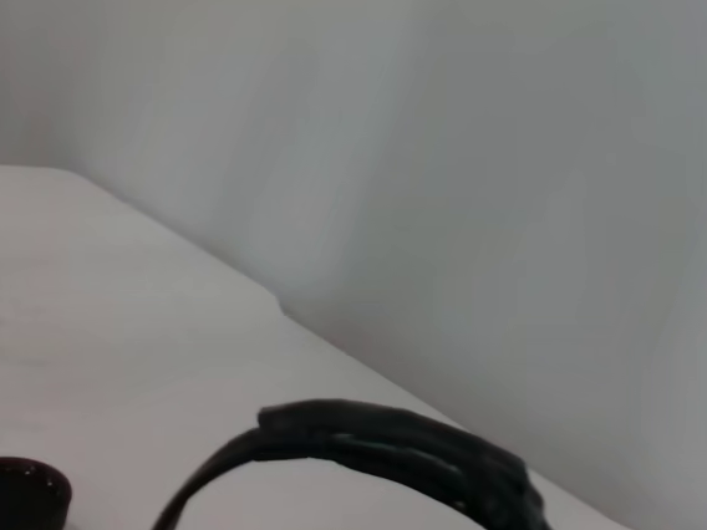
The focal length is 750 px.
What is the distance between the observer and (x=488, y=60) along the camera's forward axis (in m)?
0.554

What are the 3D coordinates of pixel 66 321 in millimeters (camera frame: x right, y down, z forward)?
(-208, 41, 558)

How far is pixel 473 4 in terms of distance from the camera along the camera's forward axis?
56.0 centimetres

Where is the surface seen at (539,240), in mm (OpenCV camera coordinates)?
(132, -17, 531)

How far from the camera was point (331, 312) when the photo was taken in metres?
0.674

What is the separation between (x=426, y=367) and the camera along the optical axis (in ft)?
1.972

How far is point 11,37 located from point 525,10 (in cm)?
85.3

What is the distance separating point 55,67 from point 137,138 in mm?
226

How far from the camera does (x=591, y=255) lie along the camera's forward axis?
50.3 centimetres

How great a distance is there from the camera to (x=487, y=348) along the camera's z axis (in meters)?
0.563

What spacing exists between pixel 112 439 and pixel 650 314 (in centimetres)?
33.2

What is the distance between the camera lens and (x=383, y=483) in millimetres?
446

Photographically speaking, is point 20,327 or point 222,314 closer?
point 20,327

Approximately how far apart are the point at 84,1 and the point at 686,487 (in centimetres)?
85.5

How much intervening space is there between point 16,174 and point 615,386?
730mm

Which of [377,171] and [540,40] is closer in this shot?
[540,40]

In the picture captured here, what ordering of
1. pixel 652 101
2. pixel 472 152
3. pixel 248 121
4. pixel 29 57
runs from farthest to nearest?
pixel 29 57
pixel 248 121
pixel 472 152
pixel 652 101

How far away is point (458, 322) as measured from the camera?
1.905ft

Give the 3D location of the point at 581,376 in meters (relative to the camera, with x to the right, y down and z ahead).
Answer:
(0.155, 0.076, 0.511)

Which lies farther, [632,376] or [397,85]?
[397,85]

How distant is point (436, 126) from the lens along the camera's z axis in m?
0.590

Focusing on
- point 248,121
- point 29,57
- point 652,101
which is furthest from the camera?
point 29,57

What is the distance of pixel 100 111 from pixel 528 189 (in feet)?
2.031
